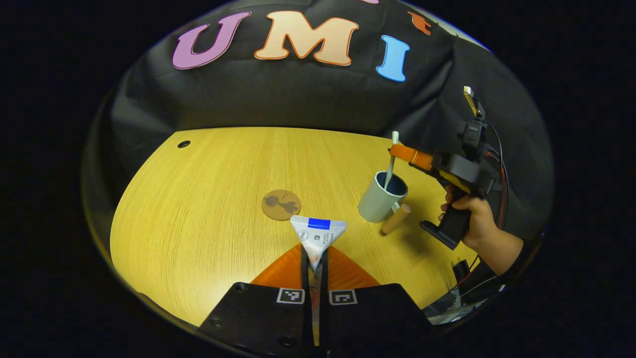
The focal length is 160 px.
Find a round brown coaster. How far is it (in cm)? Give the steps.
Location: (281, 202)
Opposite edges: (261, 204), (300, 204)
Size in pixels = 300 - 261 = 39 px
True size ≈ 8.2 cm
Depth = focal length * true size / size in pixels = 160 * 8.2 / 39 = 33.6 cm
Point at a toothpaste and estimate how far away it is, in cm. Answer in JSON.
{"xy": [319, 231], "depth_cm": 13.4}
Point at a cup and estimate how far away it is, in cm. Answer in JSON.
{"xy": [380, 200], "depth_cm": 27.6}
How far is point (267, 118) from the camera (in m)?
0.551
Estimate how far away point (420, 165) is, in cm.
18.9
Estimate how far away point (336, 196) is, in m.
0.368
